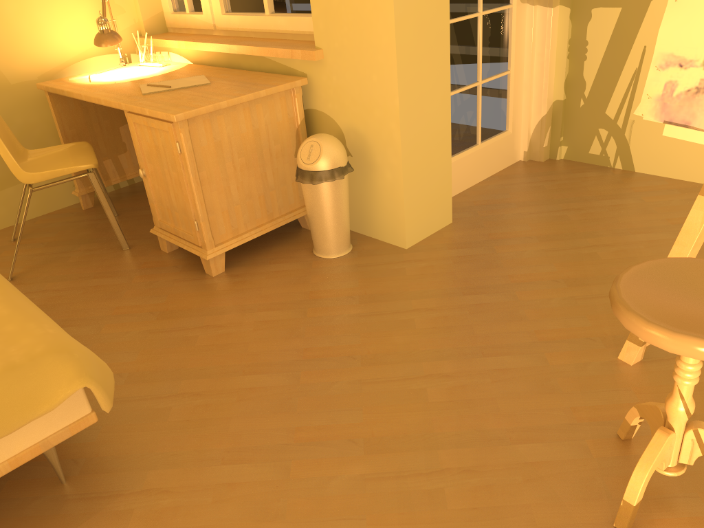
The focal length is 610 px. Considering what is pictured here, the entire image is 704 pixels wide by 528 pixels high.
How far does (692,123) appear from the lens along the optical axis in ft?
5.13

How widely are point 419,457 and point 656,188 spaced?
2.16m

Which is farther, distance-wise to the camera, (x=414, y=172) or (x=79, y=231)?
(x=79, y=231)

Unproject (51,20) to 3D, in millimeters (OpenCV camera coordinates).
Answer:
(-1608, -1299, 3259)

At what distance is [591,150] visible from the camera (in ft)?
11.2

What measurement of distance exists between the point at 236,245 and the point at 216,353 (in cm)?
65

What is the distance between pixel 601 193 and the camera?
10.1 ft

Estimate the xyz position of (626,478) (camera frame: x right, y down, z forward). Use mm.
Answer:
(686, 537, 1523)

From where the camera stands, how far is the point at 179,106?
2.41m

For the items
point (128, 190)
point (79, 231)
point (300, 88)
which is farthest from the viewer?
point (128, 190)

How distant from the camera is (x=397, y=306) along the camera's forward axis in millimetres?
2318

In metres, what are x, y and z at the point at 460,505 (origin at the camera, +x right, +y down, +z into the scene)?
(0.27, 0.59, 1.50)

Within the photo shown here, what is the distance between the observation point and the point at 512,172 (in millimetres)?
3432

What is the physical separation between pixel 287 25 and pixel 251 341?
157 cm

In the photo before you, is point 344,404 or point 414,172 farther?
point 414,172

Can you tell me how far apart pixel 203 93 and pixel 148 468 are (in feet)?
5.17

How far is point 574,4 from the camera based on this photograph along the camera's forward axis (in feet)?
10.4

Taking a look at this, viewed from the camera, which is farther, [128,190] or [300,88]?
[128,190]

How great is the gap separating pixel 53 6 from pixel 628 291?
3262 mm

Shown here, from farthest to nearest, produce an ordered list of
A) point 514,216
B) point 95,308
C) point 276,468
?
point 514,216
point 95,308
point 276,468

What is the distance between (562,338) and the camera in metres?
2.05

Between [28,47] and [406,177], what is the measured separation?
2181 mm

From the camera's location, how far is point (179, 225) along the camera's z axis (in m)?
2.70
